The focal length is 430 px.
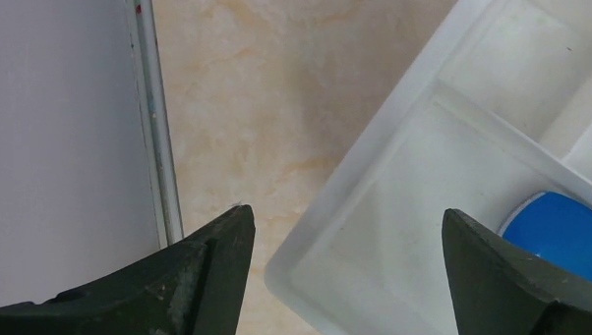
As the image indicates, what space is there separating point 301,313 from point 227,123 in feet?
1.040

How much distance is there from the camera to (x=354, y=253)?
0.208m

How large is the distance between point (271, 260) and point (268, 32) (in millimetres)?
327

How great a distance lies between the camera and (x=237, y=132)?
1.477ft

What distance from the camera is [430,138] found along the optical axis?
19.5 centimetres

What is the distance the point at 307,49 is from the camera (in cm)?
42.7

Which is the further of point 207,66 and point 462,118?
point 207,66

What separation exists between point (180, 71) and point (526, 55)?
1.206ft

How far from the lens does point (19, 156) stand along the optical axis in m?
0.383

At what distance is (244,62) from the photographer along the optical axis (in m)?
0.447

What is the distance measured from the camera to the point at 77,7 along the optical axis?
469 millimetres

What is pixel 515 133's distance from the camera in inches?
6.38

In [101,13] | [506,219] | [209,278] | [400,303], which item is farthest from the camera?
[101,13]

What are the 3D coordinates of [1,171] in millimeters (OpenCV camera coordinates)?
(-235, 3, 368)

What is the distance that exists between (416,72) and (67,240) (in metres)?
0.386

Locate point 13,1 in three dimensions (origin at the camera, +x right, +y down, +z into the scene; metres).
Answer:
(-0.246, -0.146, 0.398)

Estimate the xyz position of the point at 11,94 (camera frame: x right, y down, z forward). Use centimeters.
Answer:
(-23.9, -6.2, 38.5)

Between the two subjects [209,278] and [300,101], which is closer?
[209,278]

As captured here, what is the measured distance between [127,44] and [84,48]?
0.074m

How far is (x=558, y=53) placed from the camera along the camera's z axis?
0.591ft

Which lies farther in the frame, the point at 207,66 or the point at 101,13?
the point at 101,13

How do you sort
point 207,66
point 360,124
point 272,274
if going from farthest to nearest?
point 207,66 → point 360,124 → point 272,274

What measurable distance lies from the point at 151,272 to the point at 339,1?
38.2 centimetres
